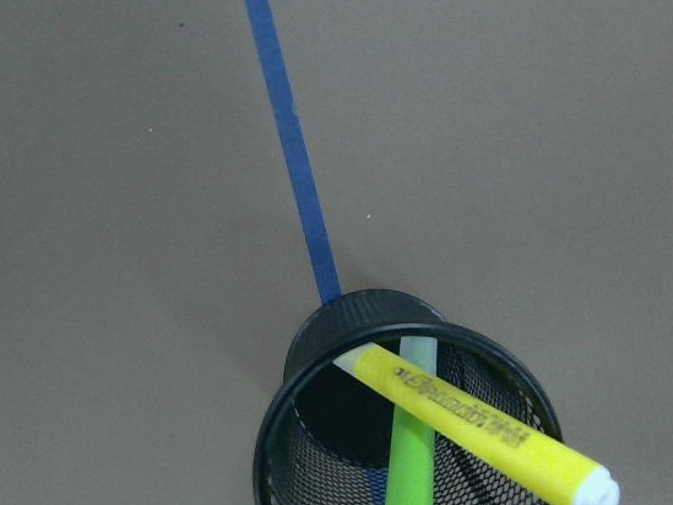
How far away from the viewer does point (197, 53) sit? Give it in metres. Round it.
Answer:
0.24 metres from the camera.
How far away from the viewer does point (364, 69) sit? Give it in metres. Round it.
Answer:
Roughly 0.25 metres from the viewpoint.
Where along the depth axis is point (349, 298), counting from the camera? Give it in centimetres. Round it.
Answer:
24 centimetres, roughly.
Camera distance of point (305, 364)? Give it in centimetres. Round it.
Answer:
17 centimetres, roughly.
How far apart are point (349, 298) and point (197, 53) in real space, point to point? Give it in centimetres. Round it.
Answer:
12 centimetres
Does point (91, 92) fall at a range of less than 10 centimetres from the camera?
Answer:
no
